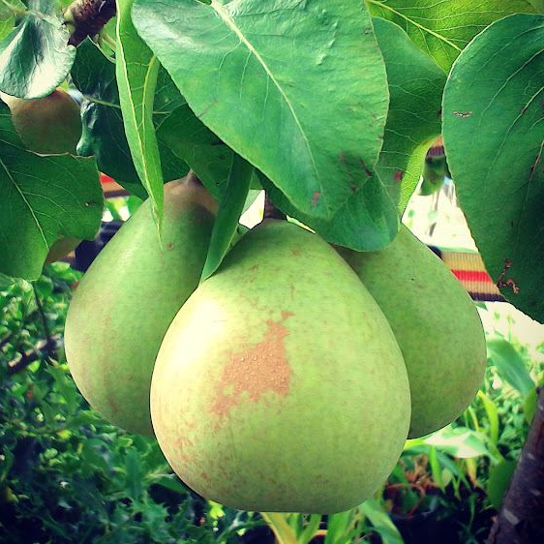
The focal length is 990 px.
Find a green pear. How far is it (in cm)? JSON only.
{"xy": [282, 379], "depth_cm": 28.9}
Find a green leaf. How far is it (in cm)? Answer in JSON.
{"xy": [279, 70], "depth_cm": 27.4}
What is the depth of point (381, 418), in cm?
29.8
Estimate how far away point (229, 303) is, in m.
0.31
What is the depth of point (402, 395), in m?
0.31
